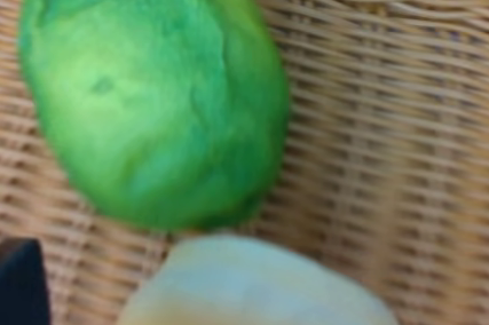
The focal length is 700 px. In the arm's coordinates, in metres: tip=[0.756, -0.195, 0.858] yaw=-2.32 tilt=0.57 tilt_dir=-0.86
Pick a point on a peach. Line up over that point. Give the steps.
Peach: pixel (254, 299)
Spot straight below the gripper: (280, 246)
Error right in the image ≈ -0.006 m
Error up in the image ≈ -0.011 m
Image right, in the arm's axes = (cos(yaw), sin(yaw)) = (cos(-2.32), sin(-2.32)) = (-0.681, -0.732)
Image up, in the arm's axes = (-sin(yaw), cos(yaw)) = (0.732, -0.681)
Move = error right × image right + error up × image up = -0.006 × (-0.681, -0.732) + (-0.011) × (0.732, -0.681) = (-0.004, 0.012) m
New position = tip + move = (0.756, -0.195) + (-0.004, 0.012) = (0.752, -0.183) m
Length of the move = √((-0.004)² + 0.012²) = 0.013 m
Already lined up (within 0.02 m)? 0.013 < 0.02, so yes
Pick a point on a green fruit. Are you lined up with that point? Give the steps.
Green fruit: pixel (151, 71)
Spot straight below the gripper: (280, 246)
Error right in the image ≈ -0.031 m
Error up in the image ≈ 0.041 m
Image right, in the arm's axes = (cos(yaw), sin(yaw)) = (cos(-2.32), sin(-2.32)) = (-0.681, -0.732)
Image up, in the arm's axes = (-sin(yaw), cos(yaw)) = (0.732, -0.681)
Move = error right × image right + error up × image up = -0.031 × (-0.681, -0.732) + 0.041 × (0.732, -0.681) = (0.051, -0.005) m
New position = tip + move = (0.756, -0.195) + (0.051, -0.005) = (0.807, -0.200) m
Length of the move = √(0.051² + (-0.005)²) = 0.051 m
Lined up (within 0.02 m)? 0.051 ≥ 0.02, so no
